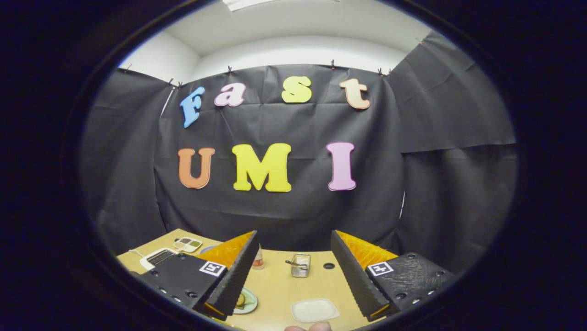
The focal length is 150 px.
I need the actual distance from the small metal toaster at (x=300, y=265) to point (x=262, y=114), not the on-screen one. The vector from the small metal toaster at (x=300, y=265) to point (x=262, y=114) has a length of 939 millimetres.
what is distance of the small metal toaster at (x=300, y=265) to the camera In this image, the depth of the small metal toaster at (x=300, y=265) is roughly 470 millimetres.
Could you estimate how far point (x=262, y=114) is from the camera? The z-distance from the camera to point (x=262, y=114) is 846 millimetres.
